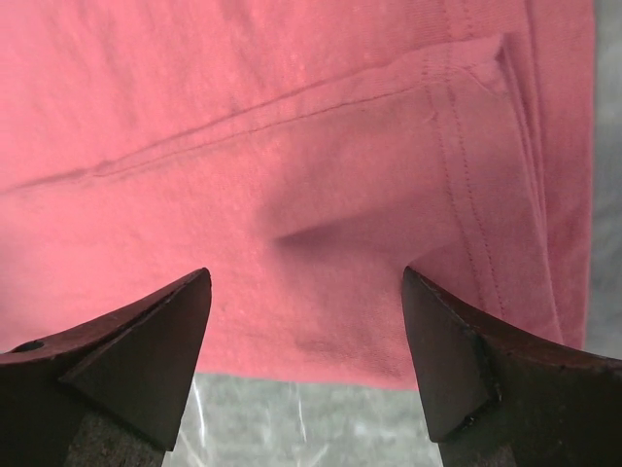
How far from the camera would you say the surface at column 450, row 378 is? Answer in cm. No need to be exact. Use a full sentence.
Relative to the camera, the surface at column 450, row 378 sits at a depth of 9 cm.

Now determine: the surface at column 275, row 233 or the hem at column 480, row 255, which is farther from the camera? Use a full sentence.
Between the surface at column 275, row 233 and the hem at column 480, row 255, the more distant from the lens is the surface at column 275, row 233.

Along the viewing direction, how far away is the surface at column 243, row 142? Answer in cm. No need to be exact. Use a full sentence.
In camera coordinates, the surface at column 243, row 142 has a depth of 15 cm.

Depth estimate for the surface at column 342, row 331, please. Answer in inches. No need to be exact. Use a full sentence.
The surface at column 342, row 331 lies at roughly 7 in from the camera.

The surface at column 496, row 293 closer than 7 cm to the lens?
No

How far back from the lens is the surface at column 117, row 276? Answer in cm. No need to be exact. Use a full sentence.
The estimated depth of the surface at column 117, row 276 from the camera is 22 cm.

